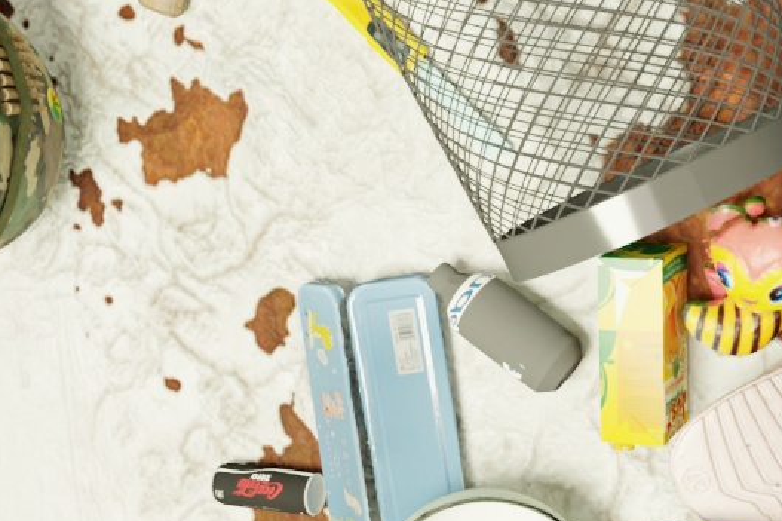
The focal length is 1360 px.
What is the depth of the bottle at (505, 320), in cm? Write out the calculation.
Opposite edges: (433, 271), (572, 373)
Physical span ≈ 11.2 cm
Apparent span = sqrt((572 - 433)^2 + (373 - 271)^2) = 172 px
Depth = focal length * physical span / apparent span = 1360 * 11.2 / 172 = 88.6 cm
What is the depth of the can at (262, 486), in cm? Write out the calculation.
Opposite edges: (212, 481), (325, 496)
Physical span ≈ 8.3 cm
Apparent span = sqrt((325 - 212)^2 + (496 - 481)^2) = 114 px
Depth = focal length * physical span / apparent span = 1360 * 8.3 / 114 = 99.0 cm
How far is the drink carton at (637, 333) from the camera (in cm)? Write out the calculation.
Opposite edges: (641, 242), (644, 447)
Physical span ≈ 12.6 cm
Apparent span = sqrt((644 - 641)^2 + (447 - 242)^2) = 205 px
Depth = focal length * physical span / apparent span = 1360 * 12.6 / 205 = 83.6 cm
